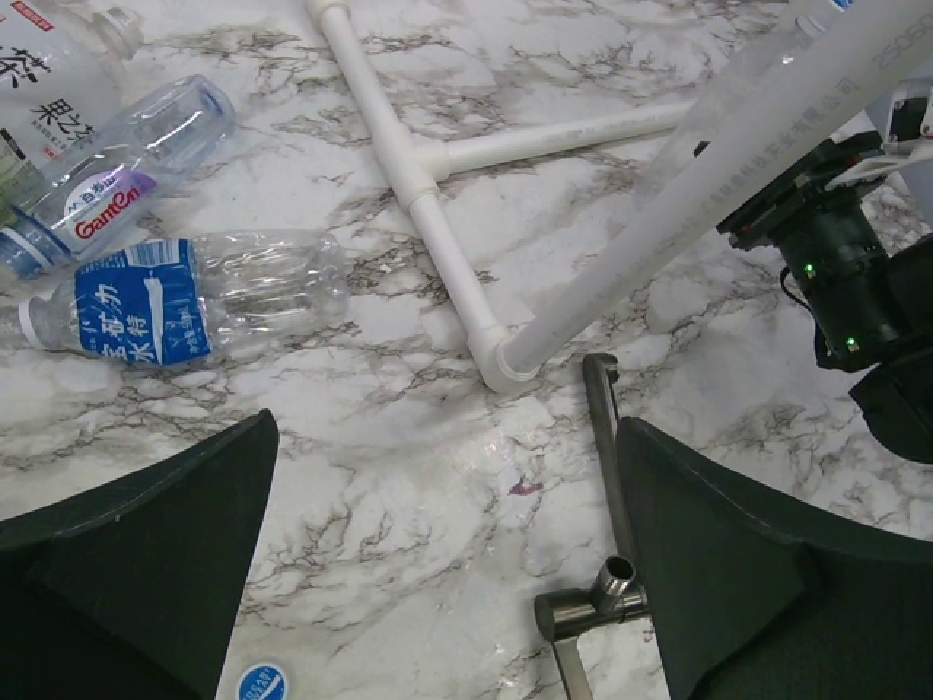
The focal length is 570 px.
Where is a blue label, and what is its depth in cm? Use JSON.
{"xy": [137, 292], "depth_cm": 35.4}
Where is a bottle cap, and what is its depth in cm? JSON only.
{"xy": [118, 22], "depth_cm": 39.6}
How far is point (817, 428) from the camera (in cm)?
51.6
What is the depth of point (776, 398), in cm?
51.5
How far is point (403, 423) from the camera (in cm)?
41.3
